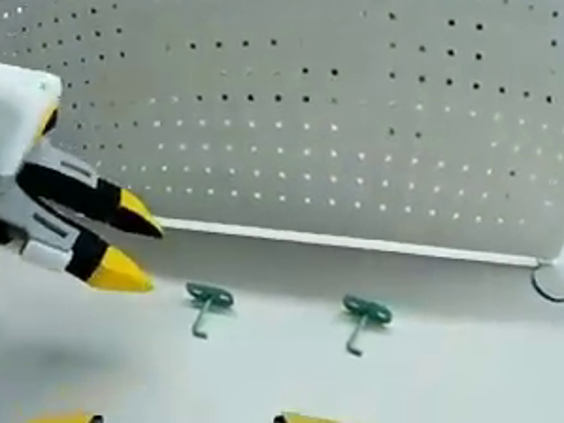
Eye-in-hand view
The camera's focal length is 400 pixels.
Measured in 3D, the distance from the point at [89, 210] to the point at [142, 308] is 108 millimetres.
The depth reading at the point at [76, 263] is 232 millimetres.
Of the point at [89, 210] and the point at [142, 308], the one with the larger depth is the point at [142, 308].
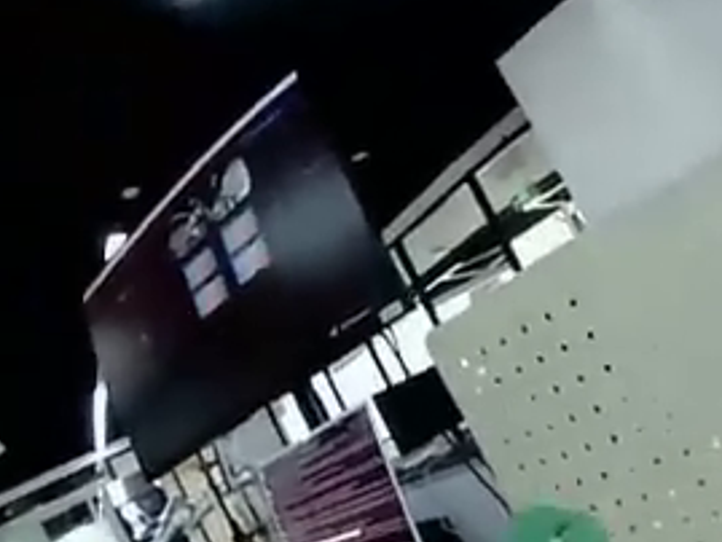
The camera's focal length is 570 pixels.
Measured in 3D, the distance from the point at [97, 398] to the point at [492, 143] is 3880 millimetres.
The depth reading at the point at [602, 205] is 2723 millimetres.
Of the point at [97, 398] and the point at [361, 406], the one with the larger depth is the point at [97, 398].
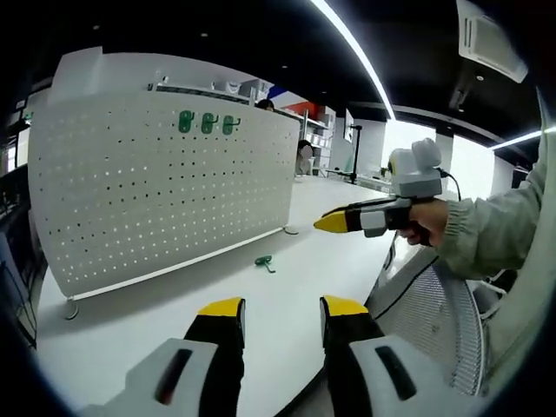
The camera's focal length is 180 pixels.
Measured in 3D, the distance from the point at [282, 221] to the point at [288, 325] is 399 millimetres.
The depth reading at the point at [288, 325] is 268 millimetres.
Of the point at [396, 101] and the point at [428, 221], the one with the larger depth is the point at [396, 101].
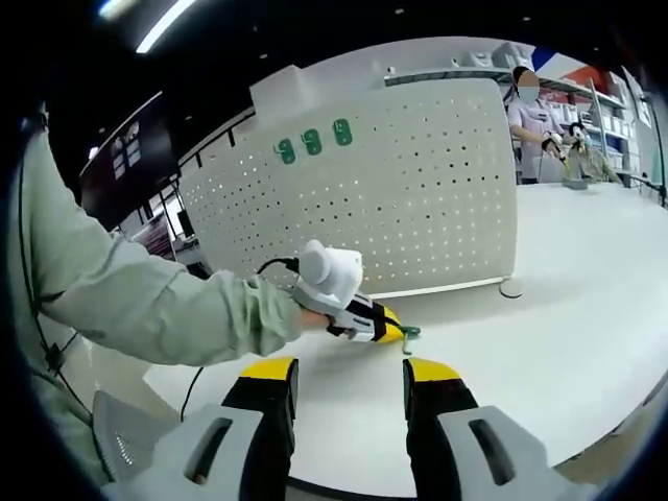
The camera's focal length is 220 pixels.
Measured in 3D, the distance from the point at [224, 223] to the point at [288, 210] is 177 millimetres.
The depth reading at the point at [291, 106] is 2294 millimetres.
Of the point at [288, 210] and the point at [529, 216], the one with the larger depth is the point at [529, 216].
